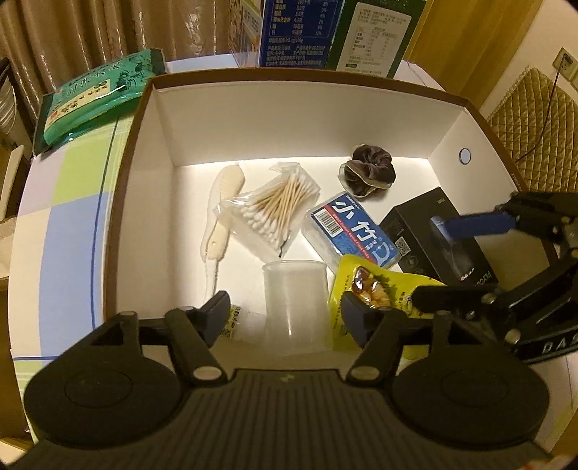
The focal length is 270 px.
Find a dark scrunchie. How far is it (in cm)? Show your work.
Location: (368, 169)
Opposite edges: (351, 158), (389, 188)
Apparent size = √((389 - 351)² + (188 - 158)²) = 48 px
Physical size ≈ 4.9 cm
Distance = focal length × physical size / apparent size = 270 × 4.9 / 48 = 27.6 cm
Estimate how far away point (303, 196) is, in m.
0.251
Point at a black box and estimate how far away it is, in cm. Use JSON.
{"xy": [426, 235], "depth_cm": 22.1}
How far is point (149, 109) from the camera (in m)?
0.171
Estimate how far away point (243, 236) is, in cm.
23.5
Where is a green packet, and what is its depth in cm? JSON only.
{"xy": [97, 94], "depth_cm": 24.7}
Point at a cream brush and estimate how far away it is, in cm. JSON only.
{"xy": [220, 216], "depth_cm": 23.0}
